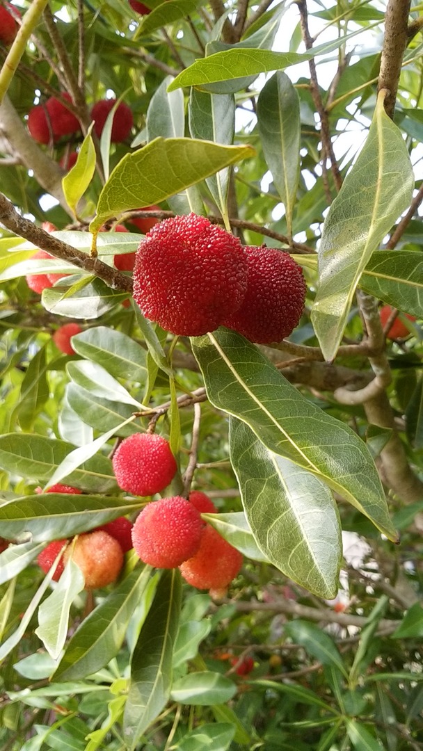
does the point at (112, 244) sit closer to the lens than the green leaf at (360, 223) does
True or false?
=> False
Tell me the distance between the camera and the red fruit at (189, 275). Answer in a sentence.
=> It's about 16.2 cm away.
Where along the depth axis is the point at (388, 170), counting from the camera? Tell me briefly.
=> 15.7 cm, roughly.
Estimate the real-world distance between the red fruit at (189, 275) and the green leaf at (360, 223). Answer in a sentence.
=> My estimate is 3.7 cm.
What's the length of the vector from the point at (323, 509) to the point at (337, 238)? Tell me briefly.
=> roughly 5.6 cm
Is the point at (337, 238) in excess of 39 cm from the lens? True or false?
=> False
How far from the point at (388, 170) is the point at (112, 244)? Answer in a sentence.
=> My estimate is 7.1 cm.
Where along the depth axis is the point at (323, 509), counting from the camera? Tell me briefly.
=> 15.5 cm from the camera.
